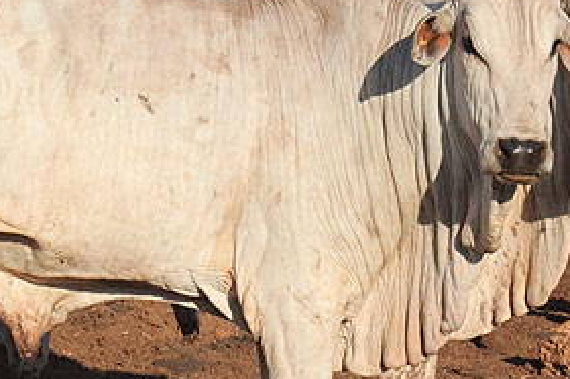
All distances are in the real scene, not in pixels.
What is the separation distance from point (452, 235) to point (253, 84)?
79 cm

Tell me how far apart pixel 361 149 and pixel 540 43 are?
67cm

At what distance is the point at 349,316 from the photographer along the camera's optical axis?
521 centimetres

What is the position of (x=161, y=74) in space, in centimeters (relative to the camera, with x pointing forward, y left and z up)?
(508, 38, 35)

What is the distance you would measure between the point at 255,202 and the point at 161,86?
45 cm

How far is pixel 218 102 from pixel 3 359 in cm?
158

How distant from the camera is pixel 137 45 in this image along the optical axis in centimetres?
509

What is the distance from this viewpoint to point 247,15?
531 centimetres

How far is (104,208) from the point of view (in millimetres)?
5009

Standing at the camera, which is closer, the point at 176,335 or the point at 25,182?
the point at 25,182

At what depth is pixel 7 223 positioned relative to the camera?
4942 millimetres

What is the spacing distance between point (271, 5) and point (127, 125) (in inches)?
27.7

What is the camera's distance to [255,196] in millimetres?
5090

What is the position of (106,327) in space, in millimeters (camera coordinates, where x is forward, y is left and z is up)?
(8636, 931, -719)

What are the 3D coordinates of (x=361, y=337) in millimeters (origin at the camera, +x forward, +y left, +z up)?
(5321, -247, -478)

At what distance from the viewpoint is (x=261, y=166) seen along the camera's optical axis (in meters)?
5.11

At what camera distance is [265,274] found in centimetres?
505

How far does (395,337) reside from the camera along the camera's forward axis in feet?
17.5

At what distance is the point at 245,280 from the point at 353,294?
35 cm

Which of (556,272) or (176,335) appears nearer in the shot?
(556,272)

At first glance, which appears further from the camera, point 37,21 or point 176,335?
point 176,335
